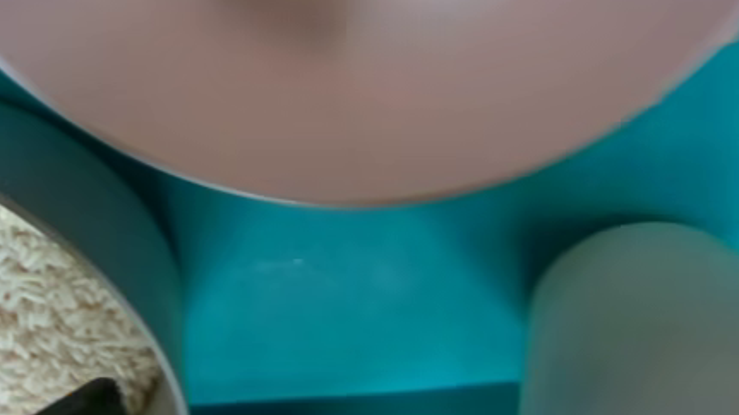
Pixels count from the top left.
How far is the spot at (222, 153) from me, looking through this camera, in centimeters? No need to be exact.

Approximately 9 cm.

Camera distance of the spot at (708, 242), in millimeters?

Approximately 134 mm.

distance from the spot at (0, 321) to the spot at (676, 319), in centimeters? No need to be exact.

Approximately 15 cm.

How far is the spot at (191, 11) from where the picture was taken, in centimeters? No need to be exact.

Approximately 11 cm.

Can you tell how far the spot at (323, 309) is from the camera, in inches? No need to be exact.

Approximately 6 in.

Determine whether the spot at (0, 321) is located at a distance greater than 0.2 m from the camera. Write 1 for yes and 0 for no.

0

